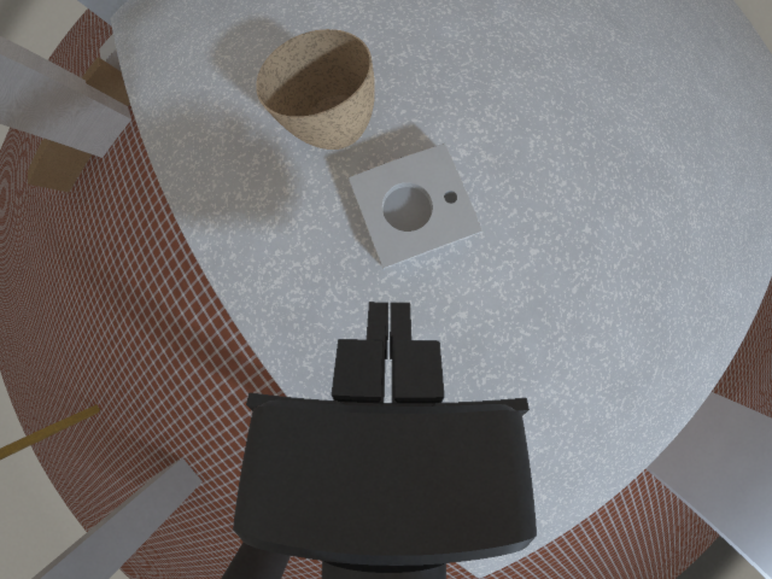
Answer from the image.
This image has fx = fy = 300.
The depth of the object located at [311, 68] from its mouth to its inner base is 6.6 cm.
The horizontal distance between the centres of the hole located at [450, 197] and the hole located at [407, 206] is 2.9 cm.
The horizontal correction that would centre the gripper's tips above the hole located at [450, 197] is 7.9 cm.
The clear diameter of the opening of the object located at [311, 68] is 6.5 cm.
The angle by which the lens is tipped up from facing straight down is 4 deg.
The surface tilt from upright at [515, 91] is 90 deg.
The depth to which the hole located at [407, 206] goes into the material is 1.1 cm.
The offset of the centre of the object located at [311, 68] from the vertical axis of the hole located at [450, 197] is 10.3 cm.
